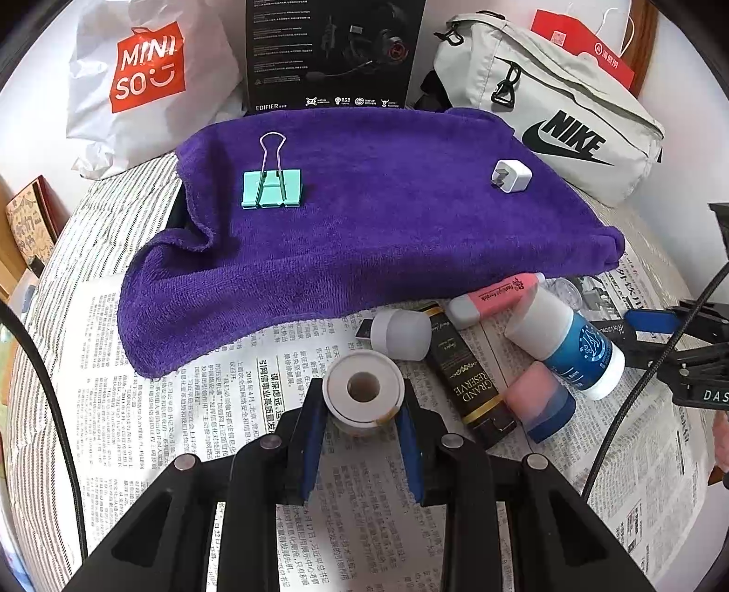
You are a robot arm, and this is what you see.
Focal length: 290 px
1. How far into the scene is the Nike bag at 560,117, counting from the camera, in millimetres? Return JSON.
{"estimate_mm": 244}
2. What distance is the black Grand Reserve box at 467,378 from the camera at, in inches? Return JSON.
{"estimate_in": 4.9}
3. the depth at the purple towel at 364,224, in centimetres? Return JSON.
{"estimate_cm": 18.4}
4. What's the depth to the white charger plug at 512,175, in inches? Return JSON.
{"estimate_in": 8.8}
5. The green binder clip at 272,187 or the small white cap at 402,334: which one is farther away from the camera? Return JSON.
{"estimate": "green binder clip"}
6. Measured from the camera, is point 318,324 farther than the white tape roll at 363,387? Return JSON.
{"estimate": true}
